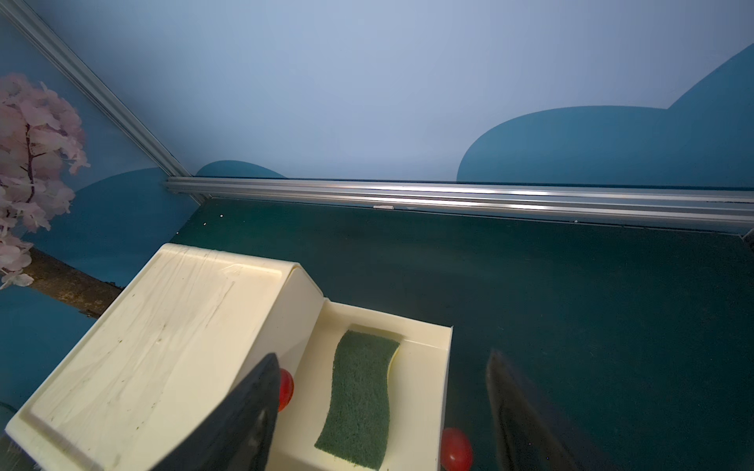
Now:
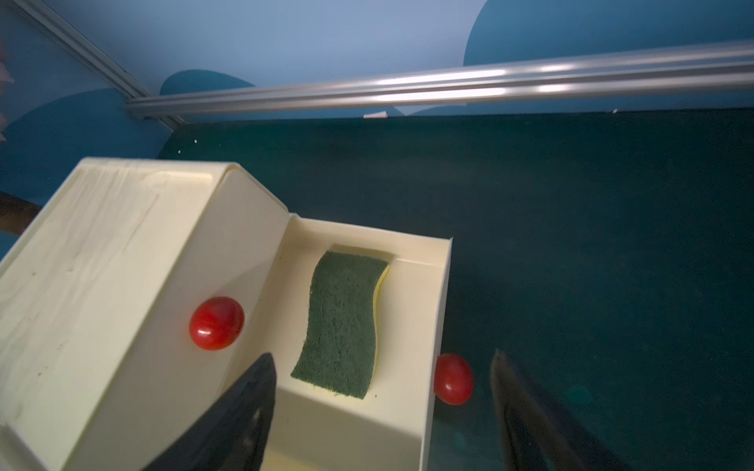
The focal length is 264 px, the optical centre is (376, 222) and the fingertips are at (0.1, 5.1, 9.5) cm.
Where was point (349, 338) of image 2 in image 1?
[366, 412]
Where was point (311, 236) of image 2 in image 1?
[334, 316]
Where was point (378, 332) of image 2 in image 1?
[391, 407]
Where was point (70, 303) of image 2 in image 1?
[160, 369]
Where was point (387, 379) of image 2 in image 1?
[398, 452]
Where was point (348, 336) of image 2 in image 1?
[365, 409]
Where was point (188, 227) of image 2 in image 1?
[263, 312]
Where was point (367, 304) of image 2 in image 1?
[382, 380]
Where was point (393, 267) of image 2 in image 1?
[402, 347]
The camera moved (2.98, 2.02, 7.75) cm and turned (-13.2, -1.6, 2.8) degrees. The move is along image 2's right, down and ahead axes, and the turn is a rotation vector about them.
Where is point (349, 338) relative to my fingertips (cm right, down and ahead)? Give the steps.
Match in image 1: (366, 412)
Lens distortion: small
Without the rotation = (366, 412) rotated by (13.2, 1.6, -2.8) degrees = (381, 332)
Shift in x = 381 - 349 = 32 px
Pixels from centre = 381 - 376 = 5 px
Depth = (focal length * move right - pixels from centre * move ahead) / shift = (264 * 2.98 - 5 * 7.75) / 32 = (786.72 - 38.75) / 32 = 747.97 / 32 = 23.4 cm
Right of the camera: about -2.5 cm
Down from the camera: about 9.7 cm
Offset = (right, down, depth) - fingertips = (-2.5, 9.7, 23.4) - (0.1, 5.1, 9.5) = (-2.6, 4.6, 13.9) cm
Would the fingertips close on that exact spot? no
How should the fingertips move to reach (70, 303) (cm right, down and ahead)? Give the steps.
Match in image 1: (160, 369)
Lens distortion: small
Without the rotation = (160, 369) rotated by (13.2, 1.6, -2.8) degrees = (197, 304)
Shift in x = 197 - 70 = 127 px
Pixels from centre = 197 - 376 = -179 px
Depth = (focal length * move right - pixels from centre * move ahead) / shift = (264 * 2.98 - (-179) * 7.75) / 127 = (786.72 - (-1387.25)) / 127 = 2173.97 / 127 = 17.1 cm
Right of the camera: about -19.9 cm
Down from the camera: about 5.0 cm
Offset = (right, down, depth) - fingertips = (-19.9, 5.0, 17.1) - (0.1, 5.1, 9.5) = (-20.0, -0.1, 7.6) cm
Would the fingertips close on that exact spot? no
